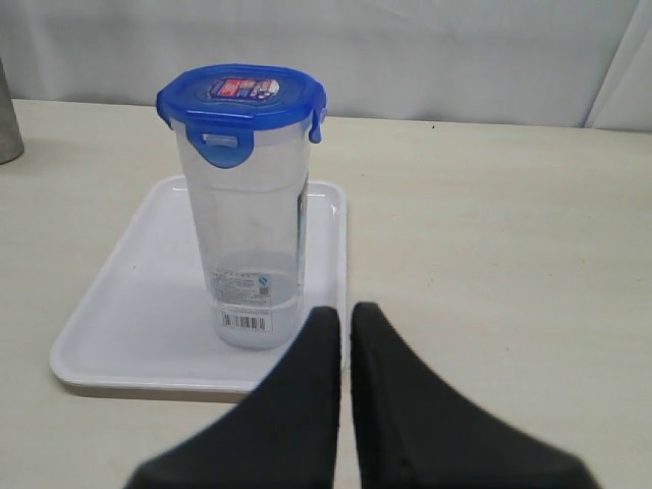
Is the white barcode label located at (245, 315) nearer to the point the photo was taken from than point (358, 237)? Yes.
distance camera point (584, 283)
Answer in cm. It's roughly 42.7 cm from the lens.
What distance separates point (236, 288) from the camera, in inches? It's roughly 12.4 in from the lens.
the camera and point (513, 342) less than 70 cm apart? Yes.
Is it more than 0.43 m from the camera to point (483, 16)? Yes.
